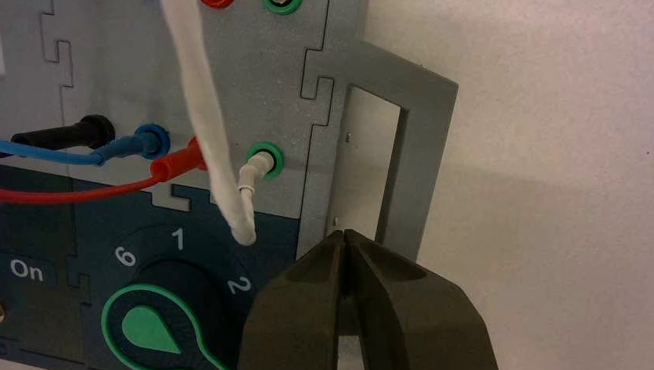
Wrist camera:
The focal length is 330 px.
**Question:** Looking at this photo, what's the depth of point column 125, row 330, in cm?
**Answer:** 13.0

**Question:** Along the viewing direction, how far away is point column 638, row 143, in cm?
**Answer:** 14.7

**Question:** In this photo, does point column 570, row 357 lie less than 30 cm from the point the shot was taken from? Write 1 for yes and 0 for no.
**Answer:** 1

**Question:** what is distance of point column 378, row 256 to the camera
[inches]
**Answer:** 4.2

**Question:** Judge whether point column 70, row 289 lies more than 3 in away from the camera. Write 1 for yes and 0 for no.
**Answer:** 1

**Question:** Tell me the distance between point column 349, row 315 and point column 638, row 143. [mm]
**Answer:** 149

